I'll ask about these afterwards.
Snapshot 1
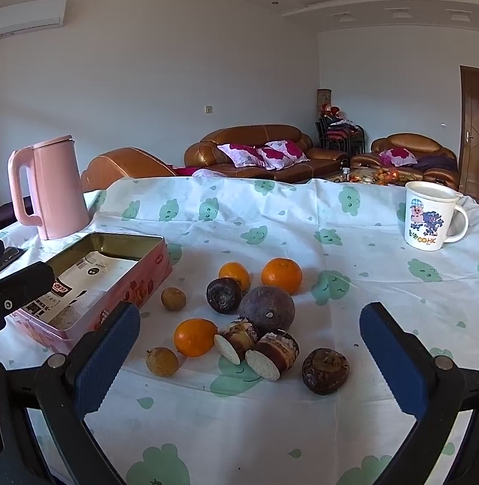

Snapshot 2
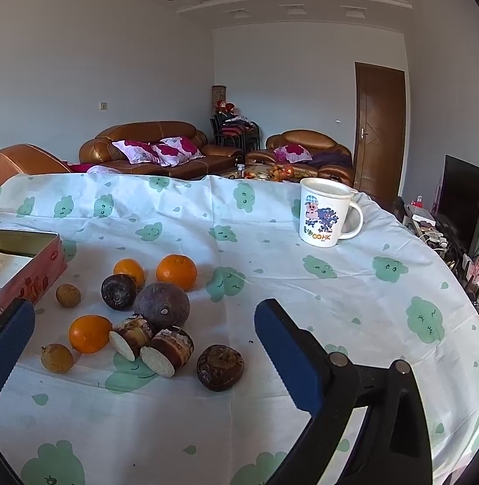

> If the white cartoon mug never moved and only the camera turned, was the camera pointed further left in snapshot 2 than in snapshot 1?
no
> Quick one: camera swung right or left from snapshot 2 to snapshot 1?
left
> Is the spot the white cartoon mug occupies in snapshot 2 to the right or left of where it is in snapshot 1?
left
